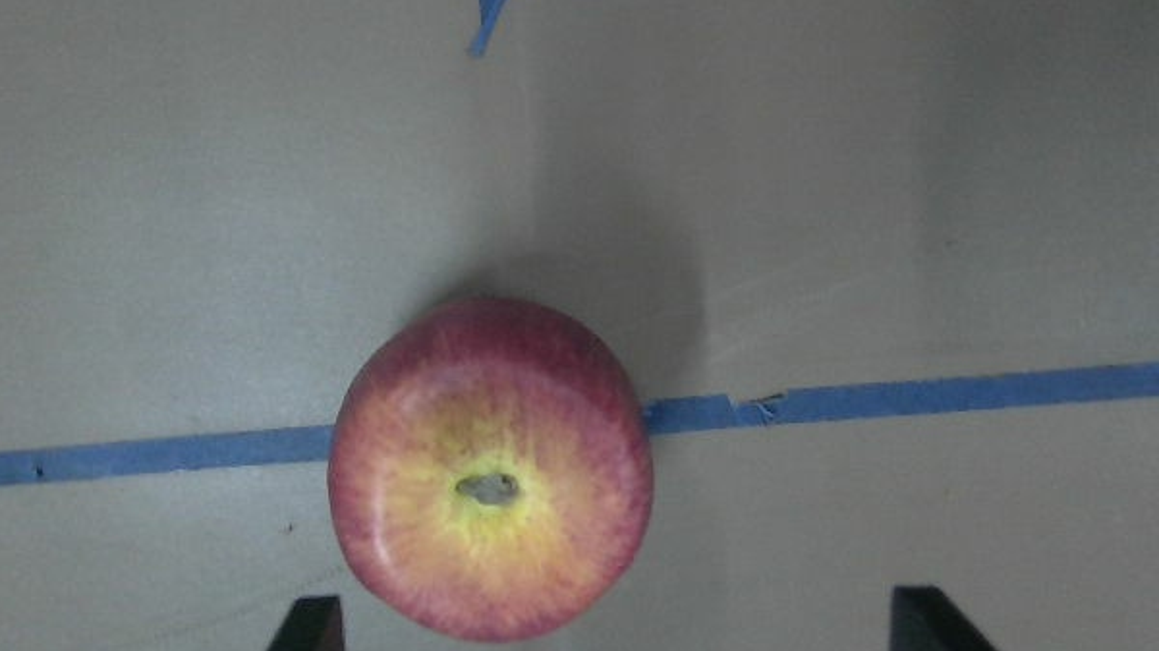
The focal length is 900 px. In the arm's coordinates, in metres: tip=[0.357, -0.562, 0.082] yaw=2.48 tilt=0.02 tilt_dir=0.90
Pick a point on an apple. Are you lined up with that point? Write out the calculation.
Apple: at (493, 470)
Where the gripper would land: (602, 552)
Error right in the image ≈ -0.021 m
Error up in the image ≈ 0.018 m
Image right, in the arm's axes = (cos(yaw), sin(yaw)) = (cos(2.48), sin(2.48)) = (-0.789, 0.614)
Image up, in the arm's axes = (-sin(yaw), cos(yaw)) = (-0.614, -0.789)
Move = error right × image right + error up × image up = -0.021 × (-0.789, 0.614) + 0.018 × (-0.614, -0.789) = (0.006, -0.027) m
Target = tip + move = (0.357, -0.562) + (0.006, -0.027) = (0.363, -0.589) m
Distance to move = √(0.006² + (-0.027)²) = 0.028 m
Lined up (within 0.02 m)? 0.028 ≥ 0.02, so no
